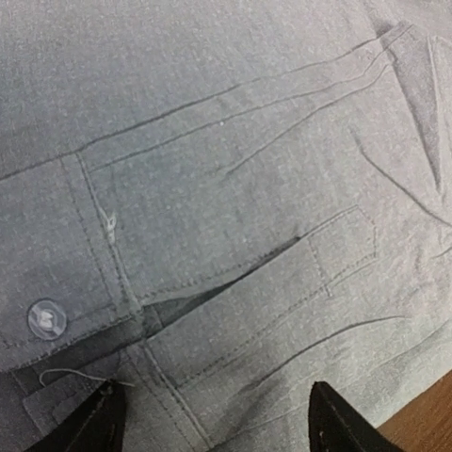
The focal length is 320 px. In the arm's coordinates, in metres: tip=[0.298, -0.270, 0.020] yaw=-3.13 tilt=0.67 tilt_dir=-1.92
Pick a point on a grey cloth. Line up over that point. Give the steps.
Grey cloth: pixel (250, 193)
Going straight down, the gripper lands at: (204, 386)
Error right in the picture ≈ 0.017 m
Error up in the picture ≈ 0.074 m
Picture right, in the arm's axes = (cos(yaw), sin(yaw)) = (cos(-3.13), sin(-3.13)) = (-1.000, -0.012)
Picture up, in the arm's axes = (-sin(yaw), cos(yaw)) = (0.012, -1.000)
Move = error right × picture right + error up × picture up = 0.017 × (-1.000, -0.012) + 0.074 × (0.012, -1.000) = (-0.016, -0.074) m
New position = tip + move = (0.298, -0.270) + (-0.016, -0.074) = (0.282, -0.344) m
Length of the move = √((-0.016)² + (-0.074)²) = 0.076 m
Lined up before moving (within 0.02 m)? 0.076 ≥ 0.02, so no
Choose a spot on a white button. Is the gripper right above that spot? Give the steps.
White button: pixel (47, 319)
Going straight down, the gripper lands at: (204, 386)
Error right in the picture ≈ -0.057 m
Error up in the picture ≈ 0.024 m
Picture right, in the arm's axes = (cos(yaw), sin(yaw)) = (cos(-3.13), sin(-3.13)) = (-1.000, -0.012)
Picture up, in the arm's axes = (-sin(yaw), cos(yaw)) = (0.012, -1.000)
Move = error right × picture right + error up × picture up = -0.057 × (-1.000, -0.012) + 0.024 × (0.012, -1.000) = (0.057, -0.023) m
New position = tip + move = (0.298, -0.270) + (0.057, -0.023) = (0.355, -0.293) m
Length of the move = √(0.057² + (-0.023)²) = 0.061 m
Lined up (within 0.02 m)? 0.061 ≥ 0.02, so no
